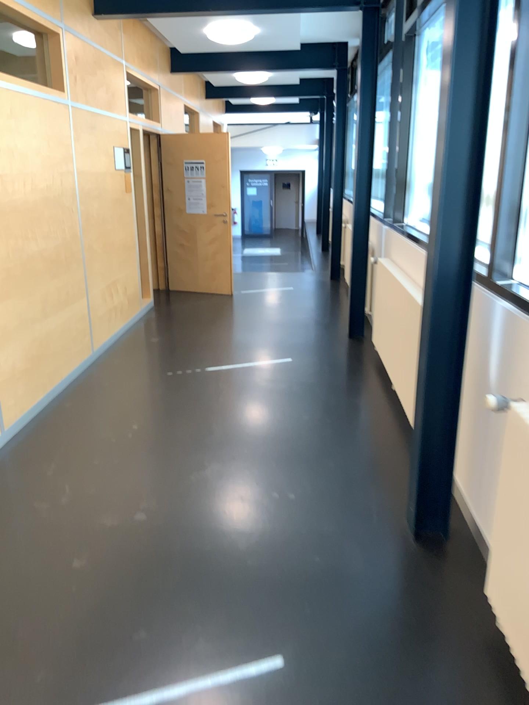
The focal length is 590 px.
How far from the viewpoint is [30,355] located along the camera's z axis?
3.85 meters

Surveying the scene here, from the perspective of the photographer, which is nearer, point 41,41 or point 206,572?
point 206,572

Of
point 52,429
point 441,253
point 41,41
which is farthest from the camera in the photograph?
point 41,41

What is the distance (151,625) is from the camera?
84.0 inches

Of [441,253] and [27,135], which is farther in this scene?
[27,135]

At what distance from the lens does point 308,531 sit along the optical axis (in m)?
2.69

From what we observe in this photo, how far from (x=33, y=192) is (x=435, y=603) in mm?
3333

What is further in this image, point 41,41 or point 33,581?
point 41,41

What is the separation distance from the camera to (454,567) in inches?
95.7

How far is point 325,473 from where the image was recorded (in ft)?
10.5

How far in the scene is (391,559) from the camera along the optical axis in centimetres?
249

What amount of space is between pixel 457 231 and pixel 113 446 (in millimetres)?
2321

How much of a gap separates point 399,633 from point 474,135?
1833 mm

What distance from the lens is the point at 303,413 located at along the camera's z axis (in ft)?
13.1

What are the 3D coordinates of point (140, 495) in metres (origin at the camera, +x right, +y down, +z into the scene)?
(-0.62, 0.77, 2.98)

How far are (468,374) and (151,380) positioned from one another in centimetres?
268

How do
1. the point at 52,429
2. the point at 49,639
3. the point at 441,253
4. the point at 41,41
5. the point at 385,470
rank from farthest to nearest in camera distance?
the point at 41,41
the point at 52,429
the point at 385,470
the point at 441,253
the point at 49,639

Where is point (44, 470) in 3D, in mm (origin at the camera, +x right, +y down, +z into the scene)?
(-1202, 692, 3227)

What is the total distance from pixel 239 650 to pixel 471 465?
1229 mm

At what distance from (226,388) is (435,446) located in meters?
2.14

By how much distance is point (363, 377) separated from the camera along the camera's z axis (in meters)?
4.66

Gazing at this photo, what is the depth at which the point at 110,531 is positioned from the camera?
2.69 m

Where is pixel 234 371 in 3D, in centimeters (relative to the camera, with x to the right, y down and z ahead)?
(-23, 22, 473)
